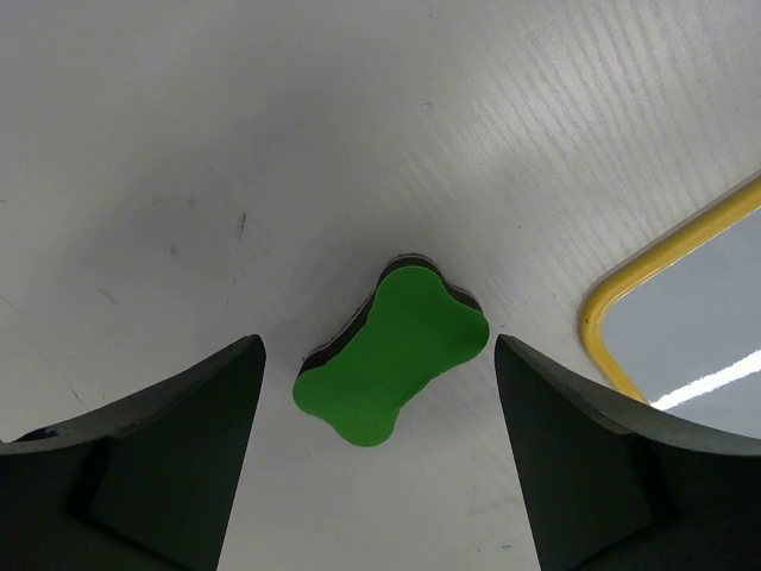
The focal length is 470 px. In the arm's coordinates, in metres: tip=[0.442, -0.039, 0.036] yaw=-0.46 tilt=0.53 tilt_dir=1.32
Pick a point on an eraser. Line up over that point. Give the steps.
Eraser: pixel (392, 355)
Where the gripper would land: (381, 333)
Error right in the image ≈ 0.004 m
Error up in the image ≈ -0.009 m
Image right, in the arm's axes = (cos(yaw), sin(yaw)) = (cos(-0.46), sin(-0.46)) = (0.896, -0.444)
Image up, in the arm's axes = (-sin(yaw), cos(yaw)) = (0.444, 0.896)
Move = error right × image right + error up × image up = 0.004 × (0.896, -0.444) + (-0.009) × (0.444, 0.896) = (0.000, -0.010) m
Target = tip + move = (0.442, -0.039) + (0.000, -0.010) = (0.442, -0.049) m
Length of the move = √(0.000² + (-0.010)²) = 0.010 m
Lined up before moving (within 0.02 m)? 0.010 < 0.02, so yes
